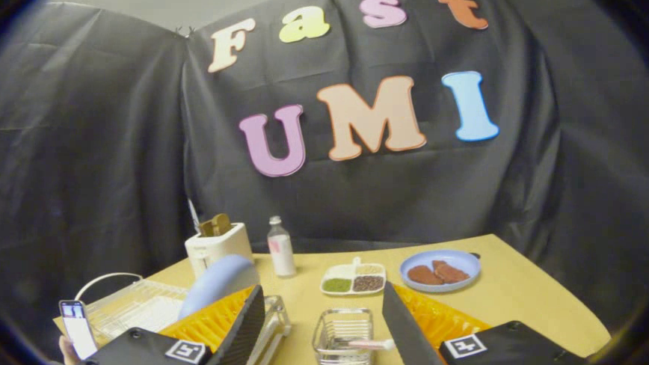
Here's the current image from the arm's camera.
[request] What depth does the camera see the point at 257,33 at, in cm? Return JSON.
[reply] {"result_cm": 95.1}
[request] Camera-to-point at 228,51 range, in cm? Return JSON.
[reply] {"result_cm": 98.5}
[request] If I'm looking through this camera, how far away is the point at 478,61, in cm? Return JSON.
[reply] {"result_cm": 70.7}
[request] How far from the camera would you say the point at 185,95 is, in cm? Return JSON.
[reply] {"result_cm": 98.6}
